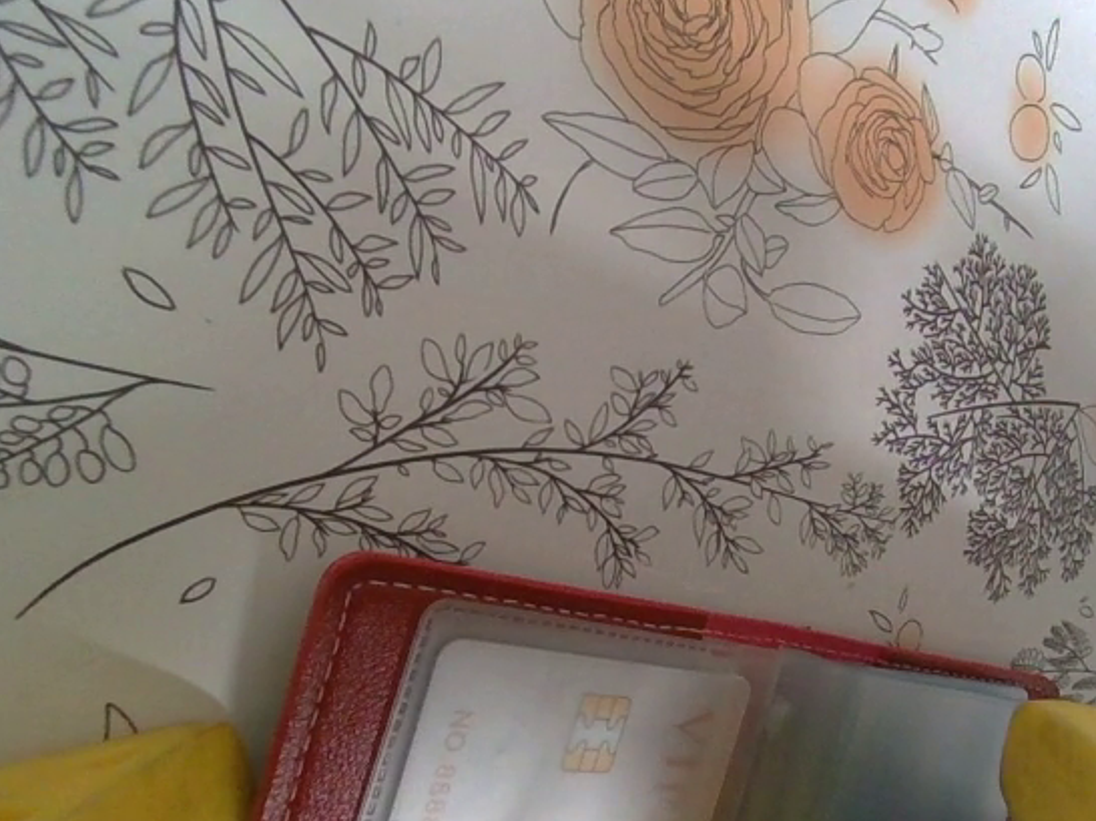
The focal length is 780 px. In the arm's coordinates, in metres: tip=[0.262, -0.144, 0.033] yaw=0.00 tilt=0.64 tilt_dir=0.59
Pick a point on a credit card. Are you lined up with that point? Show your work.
Credit card: at (563, 775)
Spot straight below the gripper: (548, 684)
Gap right in the image ≈ 0.002 m
Gap up in the image ≈ -0.014 m
Image right, in the arm's axes = (cos(yaw), sin(yaw)) = (cos(0.00), sin(0.00)) = (1.000, 0.000)
Image up, in the arm's axes = (-sin(yaw), cos(yaw)) = (0.000, 1.000)
Move = gap right × image right + gap up × image up = 0.002 × (1.000, 0.000) + (-0.014) × (0.000, 1.000) = (0.002, -0.014) m
Goal = tip + move = (0.262, -0.144) + (0.002, -0.014) = (0.264, -0.158) m
Distance to move = √(0.002² + (-0.014)²) = 0.014 m
Lined up (within 0.02 m)? 0.014 < 0.02, so yes
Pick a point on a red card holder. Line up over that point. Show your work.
Red card holder: at (342, 675)
Spot straight below the gripper: (548, 684)
Gap right in the image ≈ -0.028 m
Gap up in the image ≈ 0.007 m
Image right, in the arm's axes = (cos(yaw), sin(yaw)) = (cos(0.00), sin(0.00)) = (1.000, 0.000)
Image up, in the arm's axes = (-sin(yaw), cos(yaw)) = (0.000, 1.000)
Move = gap right × image right + gap up × image up = -0.028 × (1.000, 0.000) + 0.007 × (0.000, 1.000) = (-0.028, 0.007) m
Goal = tip + move = (0.262, -0.144) + (-0.028, 0.007) = (0.234, -0.137) m
Distance to move = √((-0.028)² + 0.007²) = 0.029 m
Lined up before the move (within 0.02 m)? 0.029 ≥ 0.02, so no
